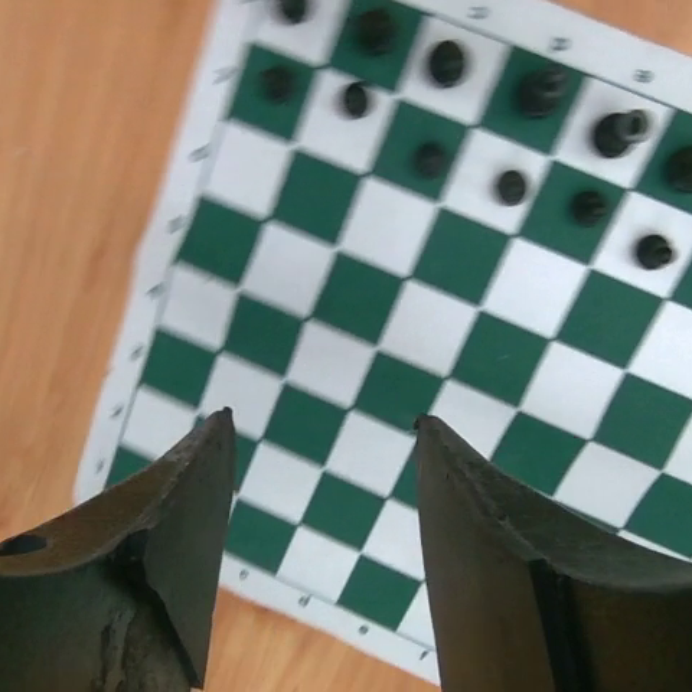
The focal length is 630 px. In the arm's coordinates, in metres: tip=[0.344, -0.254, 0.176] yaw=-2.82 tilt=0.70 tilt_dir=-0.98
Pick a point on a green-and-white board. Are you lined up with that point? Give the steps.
Green-and-white board: pixel (359, 299)
Going straight down, the gripper lands at: (398, 318)
Offset right in the picture ≈ -0.019 m
Offset up in the picture ≈ 0.009 m
Picture right, in the arm's axes = (cos(yaw), sin(yaw)) = (cos(-2.82), sin(-2.82)) = (-0.949, -0.316)
Picture up, in the arm's axes = (-sin(yaw), cos(yaw)) = (0.316, -0.949)
Move = offset right × picture right + offset up × picture up = -0.019 × (-0.949, -0.316) + 0.009 × (0.316, -0.949) = (0.021, -0.003) m
Goal = tip + move = (0.344, -0.254) + (0.021, -0.003) = (0.365, -0.257) m
Distance to move = √(0.021² + (-0.003)²) = 0.021 m
Lined up (within 0.02 m)? 0.021 ≥ 0.02, so no
